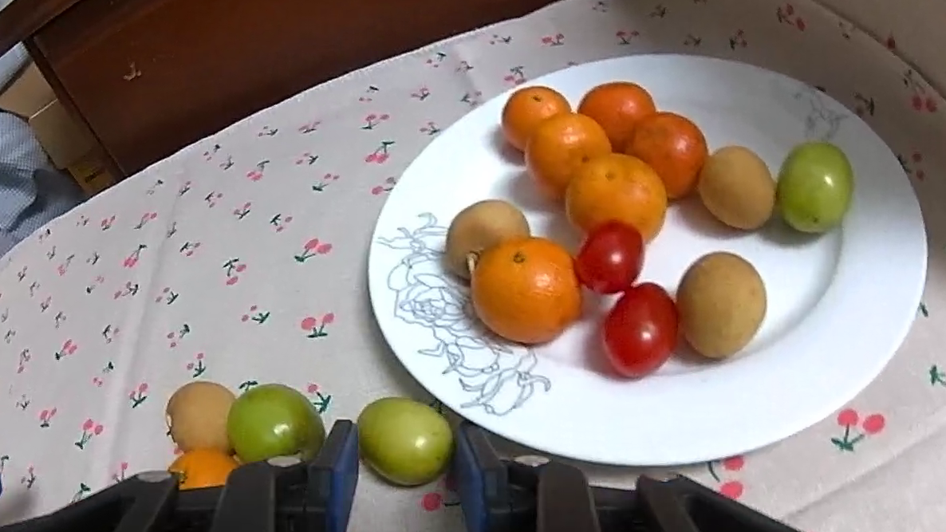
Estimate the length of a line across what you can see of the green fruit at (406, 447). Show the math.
Actual span ≈ 2.6 cm
Opposite edges: (402, 396), (410, 487)
Apparent span = √((410 − 402)² + (487 − 396)²) = 91 px
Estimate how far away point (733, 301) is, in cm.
14.0
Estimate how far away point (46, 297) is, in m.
0.337
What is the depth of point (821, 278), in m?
0.154
